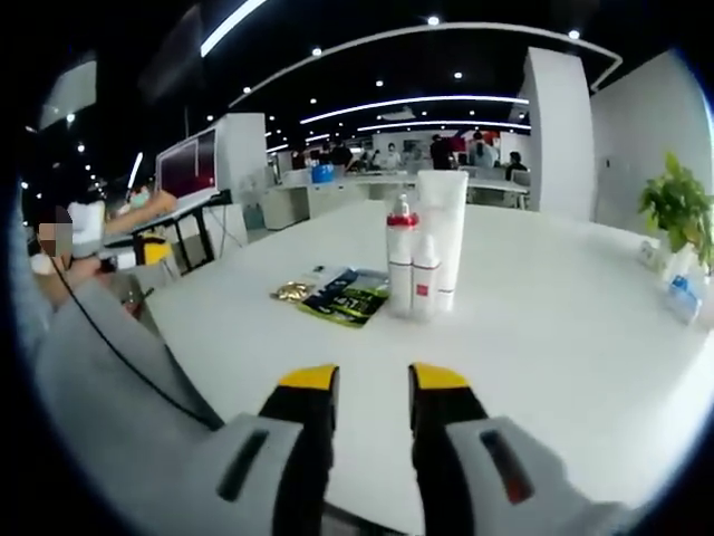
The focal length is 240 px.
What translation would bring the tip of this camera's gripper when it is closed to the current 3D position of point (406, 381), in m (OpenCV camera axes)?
(0.026, 0.065, 0.085)

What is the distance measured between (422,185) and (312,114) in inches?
242.35

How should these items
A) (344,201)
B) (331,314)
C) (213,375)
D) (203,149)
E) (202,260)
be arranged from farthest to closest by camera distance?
(344,201)
(202,260)
(203,149)
(331,314)
(213,375)

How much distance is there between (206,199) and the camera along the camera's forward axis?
1.914 ft

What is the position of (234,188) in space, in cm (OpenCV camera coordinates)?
(-270.2, -148.2, 394.7)

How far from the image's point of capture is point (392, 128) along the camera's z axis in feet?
16.943

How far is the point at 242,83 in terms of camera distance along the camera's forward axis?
106.82 inches

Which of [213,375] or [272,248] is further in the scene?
[272,248]

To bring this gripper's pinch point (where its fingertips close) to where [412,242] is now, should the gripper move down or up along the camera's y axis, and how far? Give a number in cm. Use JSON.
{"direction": "up", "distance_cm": 7.7}

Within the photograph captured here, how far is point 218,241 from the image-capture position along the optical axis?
1.823 m

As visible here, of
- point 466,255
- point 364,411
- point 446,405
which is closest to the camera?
point 446,405

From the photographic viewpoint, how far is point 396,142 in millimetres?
5249

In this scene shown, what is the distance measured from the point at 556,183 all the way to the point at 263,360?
2840mm

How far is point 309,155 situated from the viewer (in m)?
5.165

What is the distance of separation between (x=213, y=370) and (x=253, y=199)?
15.400 ft

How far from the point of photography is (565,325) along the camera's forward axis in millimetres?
238

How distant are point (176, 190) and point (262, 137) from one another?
15.313 ft

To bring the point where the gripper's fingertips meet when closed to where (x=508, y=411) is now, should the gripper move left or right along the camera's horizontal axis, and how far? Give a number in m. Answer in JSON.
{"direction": "right", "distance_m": 0.117}

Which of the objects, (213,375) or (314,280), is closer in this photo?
(213,375)

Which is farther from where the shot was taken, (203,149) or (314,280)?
(203,149)

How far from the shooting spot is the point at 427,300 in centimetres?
27.6

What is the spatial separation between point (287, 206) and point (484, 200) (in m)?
3.145

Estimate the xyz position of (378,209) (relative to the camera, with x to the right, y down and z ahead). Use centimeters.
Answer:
(3.9, -23.6, 102.6)

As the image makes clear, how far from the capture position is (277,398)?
7.3 centimetres

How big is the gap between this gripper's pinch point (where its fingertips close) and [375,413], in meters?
0.097

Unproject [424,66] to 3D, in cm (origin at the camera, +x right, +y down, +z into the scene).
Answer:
(92.5, -332.5, 285.0)

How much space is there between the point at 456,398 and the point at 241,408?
0.217 m
